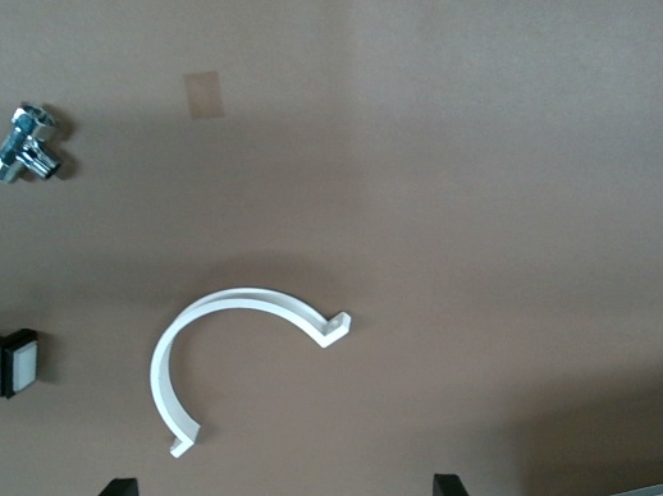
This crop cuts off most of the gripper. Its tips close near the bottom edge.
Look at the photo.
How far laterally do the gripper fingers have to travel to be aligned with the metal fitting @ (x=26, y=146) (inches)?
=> 7.7 inches to the left or so.
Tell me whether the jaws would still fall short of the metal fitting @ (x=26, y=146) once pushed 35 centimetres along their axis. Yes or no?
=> no
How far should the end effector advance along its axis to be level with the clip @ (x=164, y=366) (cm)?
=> About 24.9 centimetres, forward only.
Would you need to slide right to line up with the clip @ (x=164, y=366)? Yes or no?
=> no
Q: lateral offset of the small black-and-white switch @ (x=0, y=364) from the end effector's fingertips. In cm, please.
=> I'd say 24.6 centimetres to the left.
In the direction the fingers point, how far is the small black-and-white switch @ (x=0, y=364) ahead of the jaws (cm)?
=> It's 22.9 centimetres.
